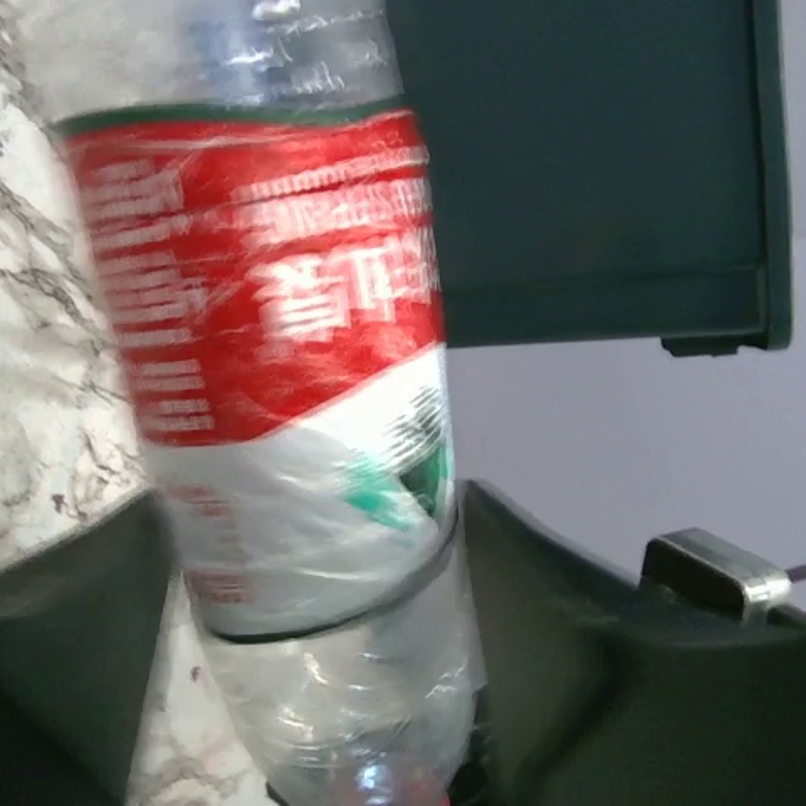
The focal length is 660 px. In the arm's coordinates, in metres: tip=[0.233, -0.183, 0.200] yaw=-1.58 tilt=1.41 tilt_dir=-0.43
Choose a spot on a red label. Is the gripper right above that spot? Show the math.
Red label: at (264, 251)
Where the gripper would land: left of the picture
Error right in the picture ≈ -0.058 m (measured parallel to the ground, though from here the point appears right of the landing spot)
Error up in the picture ≈ 0.029 m
Picture right, in the arm's axes = (cos(yaw), sin(yaw)) = (cos(-1.58), sin(-1.58)) = (-0.009, -1.000)
Picture up, in the arm's axes = (-sin(yaw), cos(yaw)) = (1.000, -0.009)
Move = error right × picture right + error up × picture up = -0.058 × (-0.009, -1.000) + 0.029 × (1.000, -0.009) = (0.030, 0.058) m
Goal = tip + move = (0.233, -0.183) + (0.030, 0.058) = (0.263, -0.125) m
Length of the move = √(0.030² + 0.058²) = 0.065 m
Lined up (within 0.02 m)? 0.065 ≥ 0.02, so no
